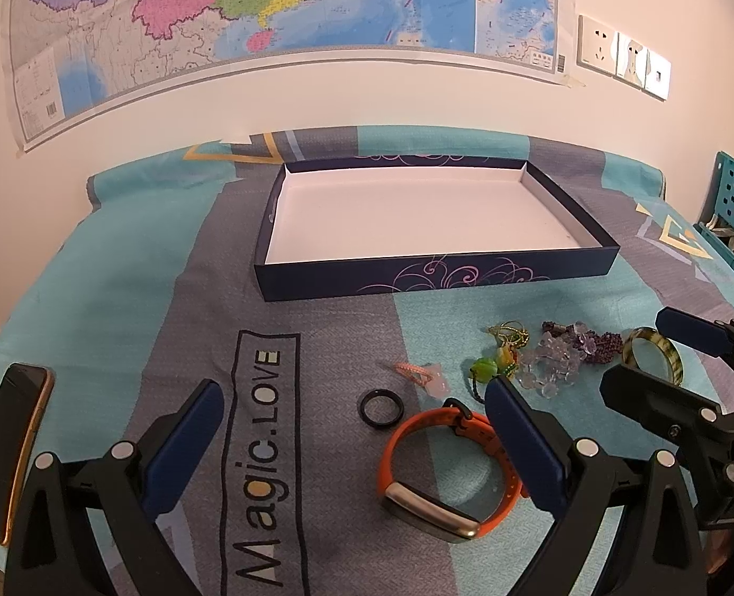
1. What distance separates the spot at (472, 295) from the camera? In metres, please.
0.222 metres
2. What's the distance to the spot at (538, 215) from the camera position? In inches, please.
12.0 inches
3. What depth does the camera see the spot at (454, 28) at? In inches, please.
11.8 inches
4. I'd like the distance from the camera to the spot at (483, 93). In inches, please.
14.3 inches
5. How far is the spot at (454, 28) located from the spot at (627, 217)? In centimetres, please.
33.3 centimetres
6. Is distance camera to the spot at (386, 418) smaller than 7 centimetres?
no
